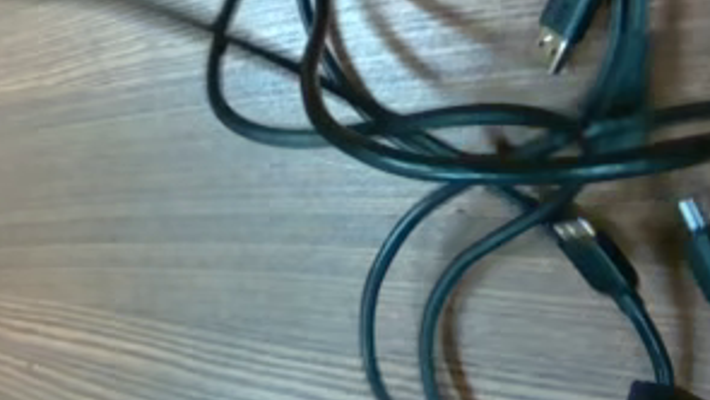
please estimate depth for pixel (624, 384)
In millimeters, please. 271 millimeters
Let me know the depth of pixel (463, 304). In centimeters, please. 29.7 centimeters
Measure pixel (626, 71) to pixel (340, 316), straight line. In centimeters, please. 14.9 centimeters
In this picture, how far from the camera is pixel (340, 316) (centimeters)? 32.9 centimeters
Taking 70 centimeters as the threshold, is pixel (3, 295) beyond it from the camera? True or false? False
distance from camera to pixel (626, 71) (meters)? 0.249 meters
